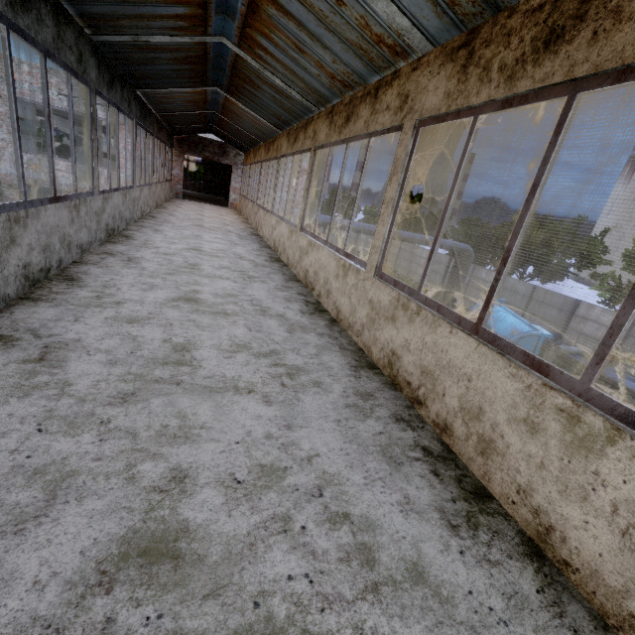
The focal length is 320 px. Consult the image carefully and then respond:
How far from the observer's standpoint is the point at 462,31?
2506 millimetres

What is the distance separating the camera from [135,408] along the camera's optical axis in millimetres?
2041

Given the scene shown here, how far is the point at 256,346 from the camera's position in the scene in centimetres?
316

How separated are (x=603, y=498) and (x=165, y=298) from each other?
409 centimetres

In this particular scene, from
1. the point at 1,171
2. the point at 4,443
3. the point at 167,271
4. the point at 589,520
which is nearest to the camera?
the point at 589,520

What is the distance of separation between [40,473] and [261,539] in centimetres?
110

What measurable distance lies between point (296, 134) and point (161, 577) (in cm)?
775

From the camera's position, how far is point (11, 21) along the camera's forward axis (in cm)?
270

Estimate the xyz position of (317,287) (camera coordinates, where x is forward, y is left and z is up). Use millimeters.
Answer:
(5145, 8, 490)

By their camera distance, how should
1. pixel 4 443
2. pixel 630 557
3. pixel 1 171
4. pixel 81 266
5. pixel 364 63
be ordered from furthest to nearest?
pixel 1 171
pixel 81 266
pixel 364 63
pixel 4 443
pixel 630 557

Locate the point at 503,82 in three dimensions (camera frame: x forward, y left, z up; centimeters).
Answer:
(212, -124, 156)

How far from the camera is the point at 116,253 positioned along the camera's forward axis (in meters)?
5.16

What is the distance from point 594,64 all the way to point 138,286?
449cm

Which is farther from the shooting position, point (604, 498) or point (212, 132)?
point (212, 132)

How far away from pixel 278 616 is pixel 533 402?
1.62m

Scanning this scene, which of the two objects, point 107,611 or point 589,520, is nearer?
point 107,611

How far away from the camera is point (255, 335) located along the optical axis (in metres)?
3.38

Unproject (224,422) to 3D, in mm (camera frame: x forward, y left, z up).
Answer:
(2088, 610, -688)

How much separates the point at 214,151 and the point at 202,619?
18.7 meters

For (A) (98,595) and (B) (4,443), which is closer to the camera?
(A) (98,595)

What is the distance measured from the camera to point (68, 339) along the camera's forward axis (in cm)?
261

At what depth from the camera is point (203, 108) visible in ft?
32.8

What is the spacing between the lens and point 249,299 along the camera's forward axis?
4.42 meters
